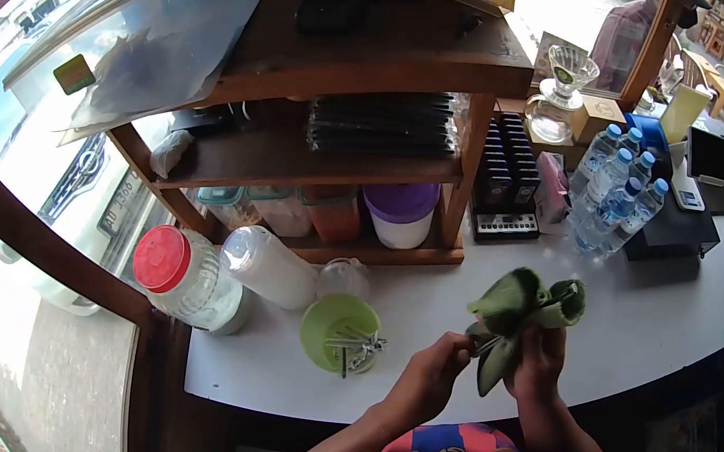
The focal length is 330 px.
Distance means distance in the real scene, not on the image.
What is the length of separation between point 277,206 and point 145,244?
284mm

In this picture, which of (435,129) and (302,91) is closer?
(302,91)

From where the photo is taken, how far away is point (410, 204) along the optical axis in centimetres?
50.8

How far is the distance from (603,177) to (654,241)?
0.710ft

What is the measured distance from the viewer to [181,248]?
445mm

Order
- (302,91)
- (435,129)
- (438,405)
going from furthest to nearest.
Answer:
(435,129) → (438,405) → (302,91)

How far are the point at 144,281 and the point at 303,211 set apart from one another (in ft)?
1.146

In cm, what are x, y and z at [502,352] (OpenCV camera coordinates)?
(13.5, 12.8, 28.5)

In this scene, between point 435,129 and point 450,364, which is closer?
point 450,364

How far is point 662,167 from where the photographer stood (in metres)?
0.524

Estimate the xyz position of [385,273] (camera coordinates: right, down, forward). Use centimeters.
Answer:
(4.7, 9.5, 65.3)

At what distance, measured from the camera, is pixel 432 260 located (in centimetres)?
63.9

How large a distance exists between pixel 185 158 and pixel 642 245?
1002mm

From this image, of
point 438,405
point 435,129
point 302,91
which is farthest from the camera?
point 435,129

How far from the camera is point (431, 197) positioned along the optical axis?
51.0 cm

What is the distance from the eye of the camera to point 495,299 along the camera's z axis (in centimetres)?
24.9

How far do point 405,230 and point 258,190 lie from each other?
11.09 inches

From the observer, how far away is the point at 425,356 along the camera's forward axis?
330 mm

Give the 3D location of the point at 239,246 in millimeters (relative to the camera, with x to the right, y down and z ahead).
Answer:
(-200, 36, 508)

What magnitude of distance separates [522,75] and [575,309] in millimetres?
223

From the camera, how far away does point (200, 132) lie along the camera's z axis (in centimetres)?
51.9

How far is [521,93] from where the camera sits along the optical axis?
272mm
